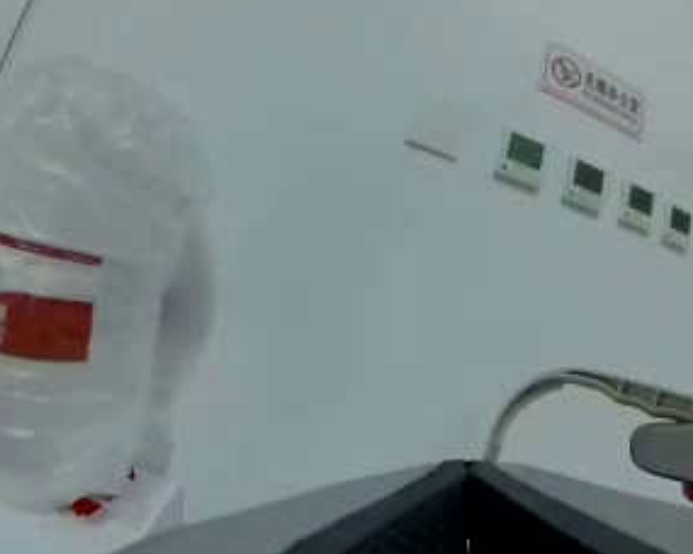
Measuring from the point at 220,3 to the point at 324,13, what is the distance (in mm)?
174

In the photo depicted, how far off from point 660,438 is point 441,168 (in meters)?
0.497

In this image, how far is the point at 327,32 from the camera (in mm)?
547

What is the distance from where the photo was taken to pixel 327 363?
54.3cm

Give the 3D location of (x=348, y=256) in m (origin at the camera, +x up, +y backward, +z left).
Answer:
(0.030, -0.546, -0.003)

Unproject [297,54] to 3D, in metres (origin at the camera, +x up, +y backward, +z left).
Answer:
(0.346, -0.547, 0.091)

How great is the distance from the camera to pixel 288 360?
54.3 centimetres

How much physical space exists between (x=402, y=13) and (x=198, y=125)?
1.235ft

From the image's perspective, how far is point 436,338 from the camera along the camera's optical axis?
546 mm

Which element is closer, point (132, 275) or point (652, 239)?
point (132, 275)

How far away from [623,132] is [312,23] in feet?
2.010

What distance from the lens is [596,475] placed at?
53.7 cm

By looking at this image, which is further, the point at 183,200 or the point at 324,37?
the point at 324,37

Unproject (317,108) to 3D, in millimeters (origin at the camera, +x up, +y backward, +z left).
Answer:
(255, -547, 53)

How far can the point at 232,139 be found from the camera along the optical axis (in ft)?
1.784

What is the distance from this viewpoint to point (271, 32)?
1.790ft

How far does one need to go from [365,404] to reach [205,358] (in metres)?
0.244

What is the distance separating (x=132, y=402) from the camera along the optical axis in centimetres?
40.7

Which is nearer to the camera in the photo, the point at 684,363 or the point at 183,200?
the point at 183,200

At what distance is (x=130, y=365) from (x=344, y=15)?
0.585 metres

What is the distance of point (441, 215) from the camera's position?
1.802 ft
